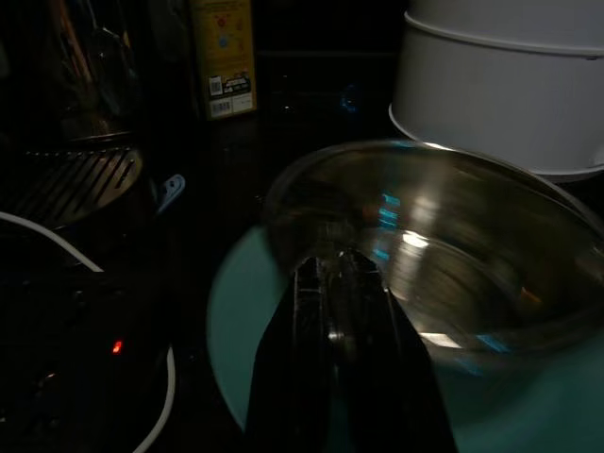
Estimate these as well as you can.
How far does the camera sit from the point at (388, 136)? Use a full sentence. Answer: In camera coordinates, the point at (388, 136) has a depth of 40.7 cm.
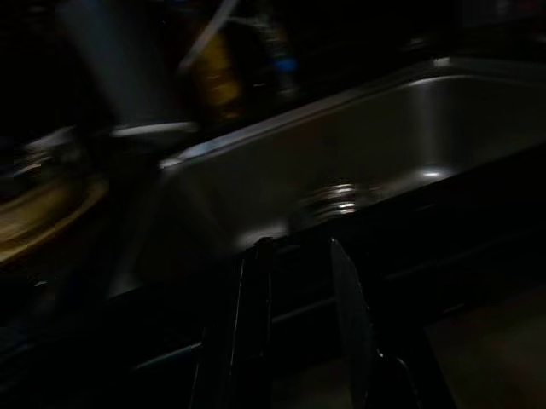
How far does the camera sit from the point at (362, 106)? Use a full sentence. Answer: In camera coordinates, the point at (362, 106) has a depth of 57.7 cm.
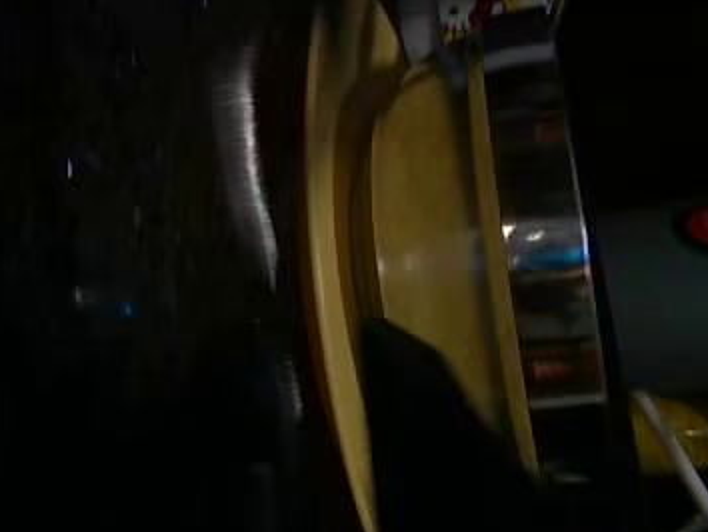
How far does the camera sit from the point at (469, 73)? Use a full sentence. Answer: In camera coordinates, the point at (469, 73) has a depth of 25.5 cm.
